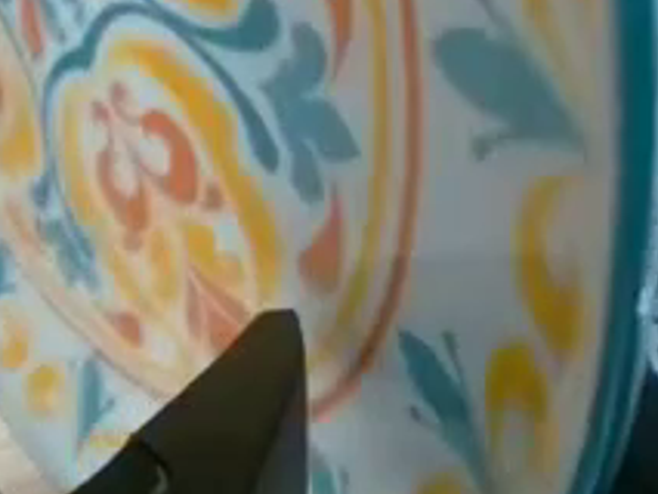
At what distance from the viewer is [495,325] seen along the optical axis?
0.080m

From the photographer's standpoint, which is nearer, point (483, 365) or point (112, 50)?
point (483, 365)

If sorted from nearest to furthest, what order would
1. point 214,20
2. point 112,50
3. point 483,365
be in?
point 483,365 → point 214,20 → point 112,50

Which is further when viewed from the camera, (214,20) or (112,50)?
(112,50)

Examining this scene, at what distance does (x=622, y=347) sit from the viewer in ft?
0.228

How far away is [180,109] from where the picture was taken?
0.386ft

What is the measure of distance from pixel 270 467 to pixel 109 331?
0.284ft

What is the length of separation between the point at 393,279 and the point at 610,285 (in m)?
0.026

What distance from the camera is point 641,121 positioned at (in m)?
0.063

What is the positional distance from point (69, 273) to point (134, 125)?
0.043m

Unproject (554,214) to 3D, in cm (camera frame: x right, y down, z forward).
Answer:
(1.6, -0.2, 7.1)

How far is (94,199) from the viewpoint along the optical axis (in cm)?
14.6

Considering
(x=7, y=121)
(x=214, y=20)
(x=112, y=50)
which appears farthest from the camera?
(x=7, y=121)

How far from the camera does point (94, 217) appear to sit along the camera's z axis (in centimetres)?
14.8

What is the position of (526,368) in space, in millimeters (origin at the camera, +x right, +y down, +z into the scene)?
(15, 9, 78)

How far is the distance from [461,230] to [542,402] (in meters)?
0.015

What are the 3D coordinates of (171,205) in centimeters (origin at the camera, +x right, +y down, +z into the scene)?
(-2.0, -0.5, 12.8)

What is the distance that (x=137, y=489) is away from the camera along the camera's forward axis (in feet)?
0.225

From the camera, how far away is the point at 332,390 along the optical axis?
4.14 inches

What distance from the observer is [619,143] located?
0.211ft

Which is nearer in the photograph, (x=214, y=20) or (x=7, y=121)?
(x=214, y=20)

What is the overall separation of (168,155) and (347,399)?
41 mm

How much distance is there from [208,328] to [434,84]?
0.064 metres
